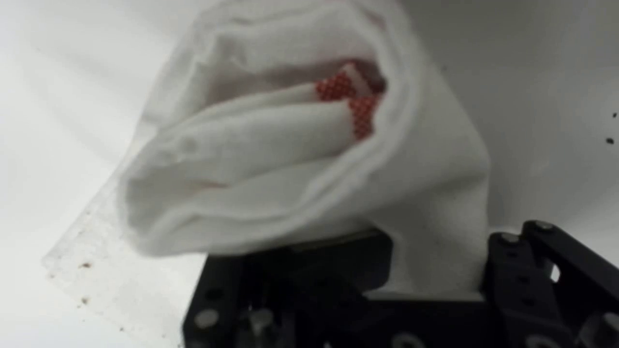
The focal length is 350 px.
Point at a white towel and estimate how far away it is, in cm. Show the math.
Position in the image: (315, 144)
Edges: (146, 108), (487, 158)
Apparent size = sqrt((487 - 146)^2 + (158 - 108)^2) = 345 px
True size ≈ 13.3 cm
Distance from the camera = focal length * true size / apparent size = 350 * 13.3 / 345 = 13.5 cm
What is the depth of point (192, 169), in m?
0.134
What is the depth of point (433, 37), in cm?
12.7
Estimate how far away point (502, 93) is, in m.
0.132
